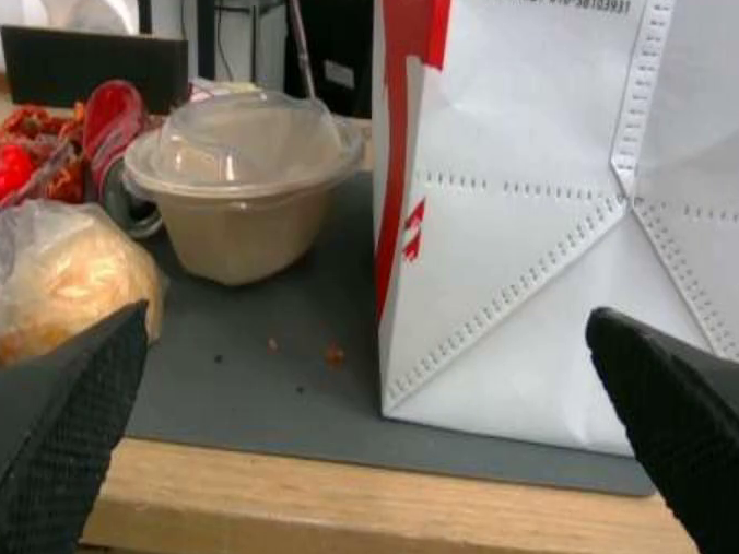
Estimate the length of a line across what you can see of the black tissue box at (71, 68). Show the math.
Physical span ≈ 24.0 cm
Endpoints: (4, 64), (187, 77)
Span in pixels = √((187 − 4)² + (77 − 64)²) = 183 px
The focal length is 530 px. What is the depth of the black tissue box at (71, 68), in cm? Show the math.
Depth = focal length × physical span / span in pixels = 530 × 24.0 / 183 = 69.5 cm
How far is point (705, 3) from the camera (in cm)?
20.6
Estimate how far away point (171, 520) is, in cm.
22.9
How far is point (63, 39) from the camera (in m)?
0.702
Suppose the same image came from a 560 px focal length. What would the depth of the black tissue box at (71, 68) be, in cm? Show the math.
Depth = focal length × physical span / span in pixels = 560 × 24.0 / 183 = 73.4 cm
